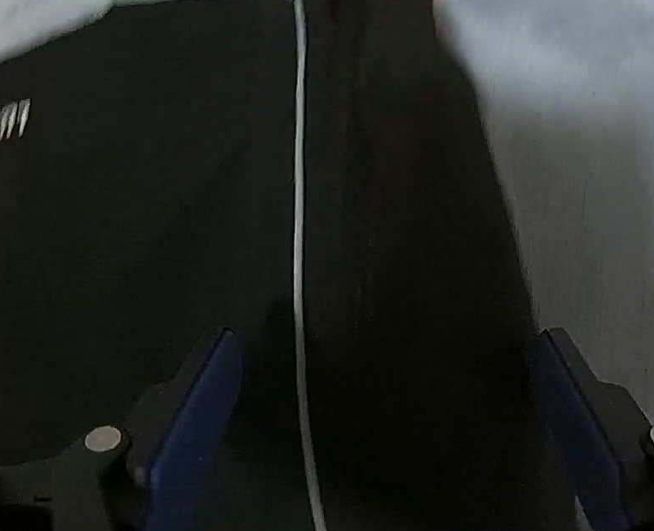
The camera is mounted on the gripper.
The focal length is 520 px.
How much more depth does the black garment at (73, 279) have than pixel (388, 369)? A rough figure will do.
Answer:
4 cm
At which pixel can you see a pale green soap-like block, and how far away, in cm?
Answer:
no pale green soap-like block visible
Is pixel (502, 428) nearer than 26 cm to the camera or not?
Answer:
yes
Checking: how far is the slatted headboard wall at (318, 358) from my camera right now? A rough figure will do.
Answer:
slatted headboard wall not visible
